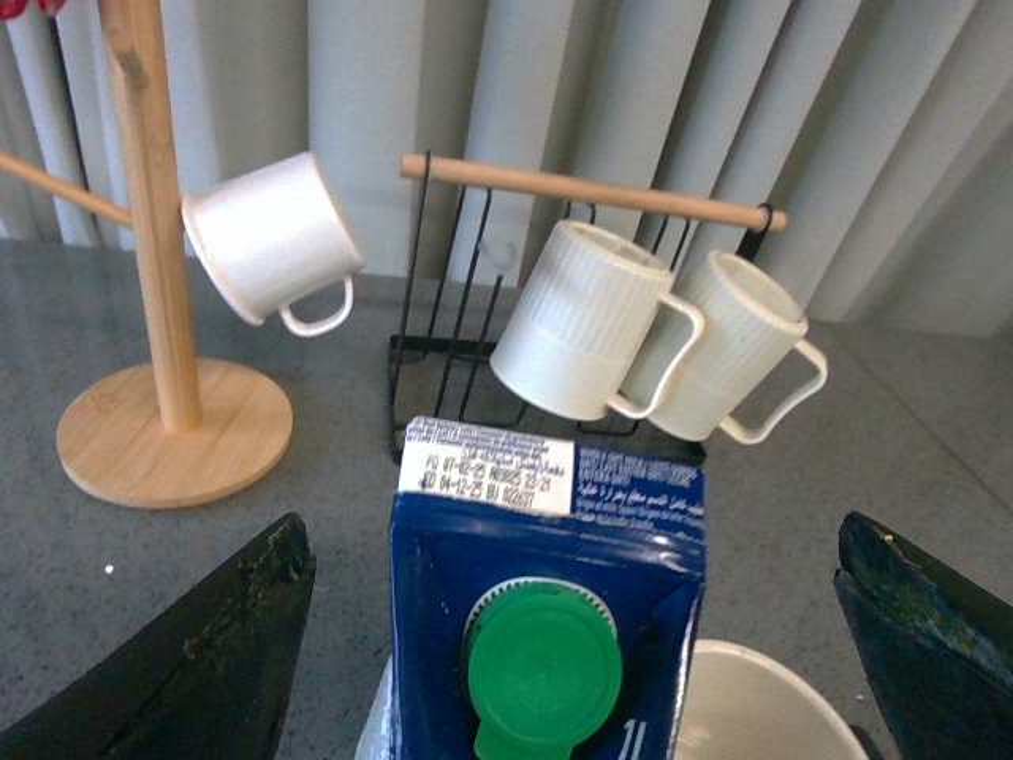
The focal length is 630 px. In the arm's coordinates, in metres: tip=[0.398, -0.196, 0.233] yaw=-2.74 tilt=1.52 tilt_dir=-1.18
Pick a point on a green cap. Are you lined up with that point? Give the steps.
Green cap: pixel (542, 667)
Spot straight below the gripper: (518, 629)
Offset right in the image ≈ 0.006 m
Offset up in the image ≈ -0.003 m
Image right, in the arm's axes = (cos(yaw), sin(yaw)) = (cos(-2.74), sin(-2.74)) = (-0.920, -0.391)
Image up, in the arm's axes = (-sin(yaw), cos(yaw)) = (0.391, -0.920)
Move = offset right * image right + offset up * image up = 0.006 * (-0.920, -0.391) + (-0.003) * (0.391, -0.920) = (-0.007, 0.000) m
Target = tip + move = (0.398, -0.196) + (-0.007, 0.000) = (0.391, -0.196) m
Length of the move = sqrt((-0.007)^2 + 0.000^2) = 0.007 m
Lined up (within 0.02 m)? 0.007 < 0.02, so yes
